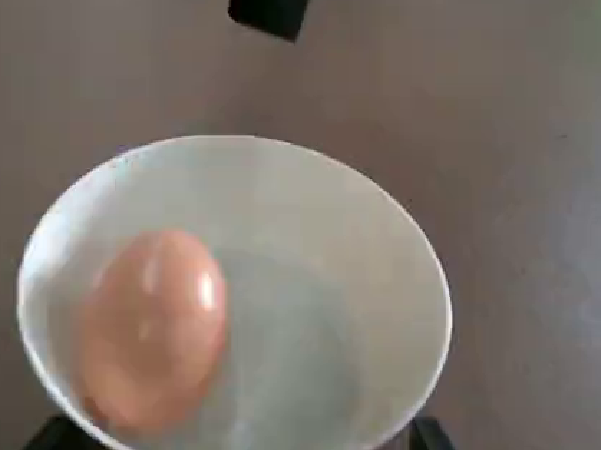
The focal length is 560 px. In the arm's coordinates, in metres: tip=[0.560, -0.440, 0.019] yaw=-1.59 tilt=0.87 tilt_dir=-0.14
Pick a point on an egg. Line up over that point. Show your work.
Egg: pixel (152, 327)
Spot straight below the gripper: (246, 444)
Offset right in the picture ≈ -0.028 m
Offset up in the picture ≈ 0.014 m
Picture right, in the arm's axes = (cos(yaw), sin(yaw)) = (cos(-1.59), sin(-1.59)) = (-0.019, -1.000)
Picture up, in the arm's axes = (-sin(yaw), cos(yaw)) = (1.000, -0.019)
Move = offset right × picture right + offset up × picture up = -0.028 × (-0.019, -1.000) + 0.014 × (1.000, -0.019) = (0.015, 0.028) m
Goal = tip + move = (0.560, -0.440) + (0.015, 0.028) = (0.575, -0.412) m
Distance to move = √(0.015² + 0.028²) = 0.032 m
Already lined up (within 0.02 m)? 0.032 ≥ 0.02, so no
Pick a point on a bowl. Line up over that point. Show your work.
Bowl: pixel (383, 252)
Spot straight below the gripper: (246, 444)
Offset right in the picture ≈ 0.040 m
Offset up in the picture ≈ 0.054 m
Picture right, in the arm's axes = (cos(yaw), sin(yaw)) = (cos(-1.59), sin(-1.59)) = (-0.019, -1.000)
Picture up, in the arm's axes = (-sin(yaw), cos(yaw)) = (1.000, -0.019)
Move = offset right × picture right + offset up × picture up = 0.040 × (-0.019, -1.000) + 0.054 × (1.000, -0.019) = (0.053, -0.041) m
Goal = tip + move = (0.560, -0.440) + (0.053, -0.041) = (0.613, -0.481) m
Distance to move = √(0.053² + (-0.041)²) = 0.067 m
Already lined up (within 0.02 m)? 0.067 ≥ 0.02, so no
